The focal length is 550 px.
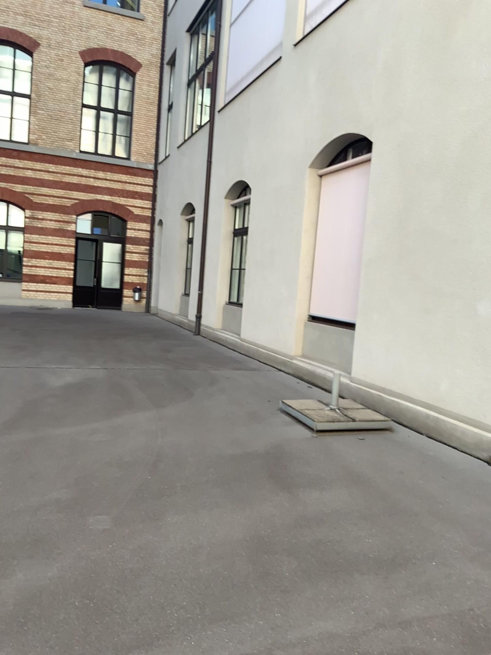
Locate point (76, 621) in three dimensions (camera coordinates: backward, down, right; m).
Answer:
(-2.23, 1.20, -0.69)

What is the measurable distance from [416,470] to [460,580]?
5.35 ft

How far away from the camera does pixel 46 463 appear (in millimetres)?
3971

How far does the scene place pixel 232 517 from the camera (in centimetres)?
328

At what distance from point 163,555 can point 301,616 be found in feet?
2.57

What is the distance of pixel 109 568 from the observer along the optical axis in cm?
263

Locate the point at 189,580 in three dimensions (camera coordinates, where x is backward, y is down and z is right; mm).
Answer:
(-2557, 1188, -267)

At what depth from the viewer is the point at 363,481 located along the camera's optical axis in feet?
13.2

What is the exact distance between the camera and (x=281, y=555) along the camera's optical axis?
285cm

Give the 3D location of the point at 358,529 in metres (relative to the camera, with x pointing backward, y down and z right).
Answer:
(-3.21, 1.19, 0.65)

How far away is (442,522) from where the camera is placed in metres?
3.39

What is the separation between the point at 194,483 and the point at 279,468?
73 centimetres

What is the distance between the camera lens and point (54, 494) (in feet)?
11.4

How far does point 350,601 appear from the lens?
2.48 metres

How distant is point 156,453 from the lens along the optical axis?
4.33m
